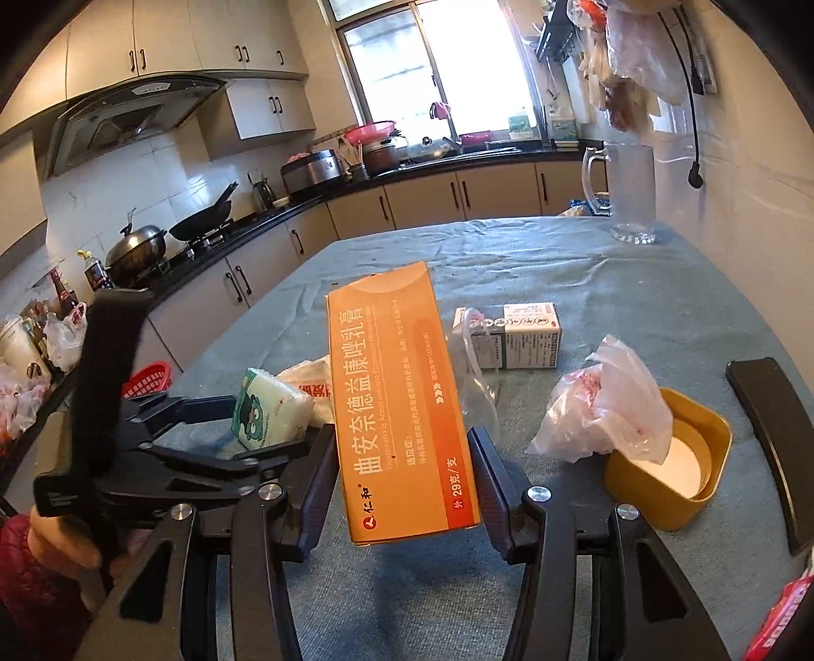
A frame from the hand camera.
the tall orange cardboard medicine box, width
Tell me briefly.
4.5 cm
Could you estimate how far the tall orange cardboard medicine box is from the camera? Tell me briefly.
Estimated at 10.9 cm.
